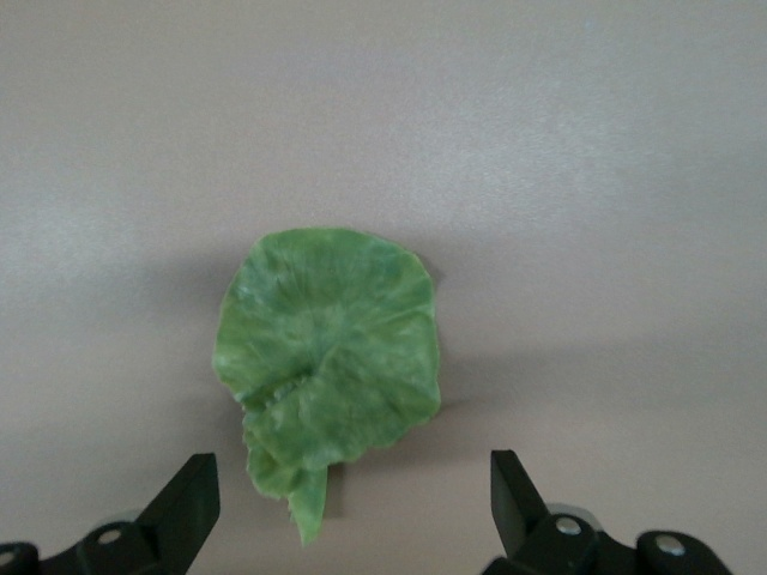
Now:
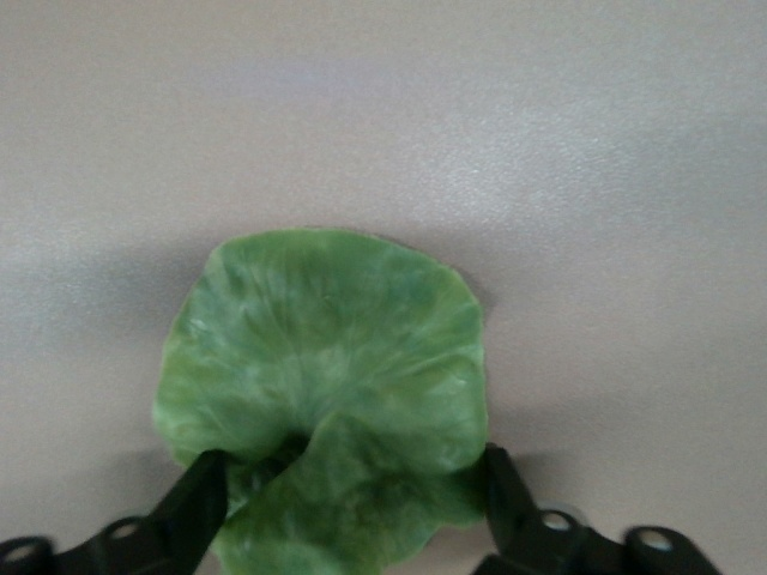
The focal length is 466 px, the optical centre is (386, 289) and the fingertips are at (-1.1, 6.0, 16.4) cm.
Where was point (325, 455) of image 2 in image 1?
[329, 374]
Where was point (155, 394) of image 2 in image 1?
[213, 334]
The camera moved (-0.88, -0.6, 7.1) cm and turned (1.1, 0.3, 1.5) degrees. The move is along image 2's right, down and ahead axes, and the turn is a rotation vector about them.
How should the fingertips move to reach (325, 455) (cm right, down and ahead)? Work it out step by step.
Same point in image 1: (329, 374)
Lens distortion: small
With the camera's turn undone = (329, 374) rotated by (-1.1, -0.3, -1.5) degrees = (329, 385)
Shift in y = 385 - 455 = -70 px
Pixels from centre = 385 - 289 = 96 px
Depth = (focal length × move down - pixels from centre × move ahead) / shift = (466 × (-0.6) - 96 × 7.1) / (-70) = (-279.6 - 681.6) / (-70) = -961.2 / (-70) = 13.7 cm
Right of the camera = (x - centre x) × depth / focal length = (325 - 386) × 13.7 / 466 = -1.8 cm
Down from the camera = (y - centre y) × depth / focal length = (455 - 289) × 13.7 / 466 = 4.9 cm
From the fingertips = (right, down, depth) - fingertips = (-1.8, 4.9, 13.7) - (-1.1, 6.0, 16.4) = (-0.7, -1.1, -2.7) cm
Would closing now pinch that exact spot? maybe
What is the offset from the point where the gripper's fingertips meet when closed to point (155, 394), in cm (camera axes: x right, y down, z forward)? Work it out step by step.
Same point in image 1: (213, 334)
Lens distortion: small
With the camera's turn undone = (213, 334) rotated by (-1.1, -0.3, -1.5) degrees = (211, 348)
Shift in x = 211 - 155 = 56 px
Pixels from centre = 211 - 386 = -175 px
Depth = (focal length × move right - pixels from centre × move ahead) / shift = (466 × (-0.88) - (-175) × 7.1) / 56 = (-410.08 - (-1242.5)) / 56 = 832.42 / 56 = 14.9 cm
Right of the camera = (x - centre x) × depth / focal length = (155 - 386) × 14.9 / 466 = -7.4 cm
Down from the camera = (y - centre y) × depth / focal length = (394 - 289) × 14.9 / 466 = 3.4 cm
From the fingertips = (right, down, depth) - fingertips = (-7.4, 3.4, 14.9) - (-1.1, 6.0, 16.4) = (-6.3, -2.6, -1.5) cm
Would closing now pinch that exact spot? no
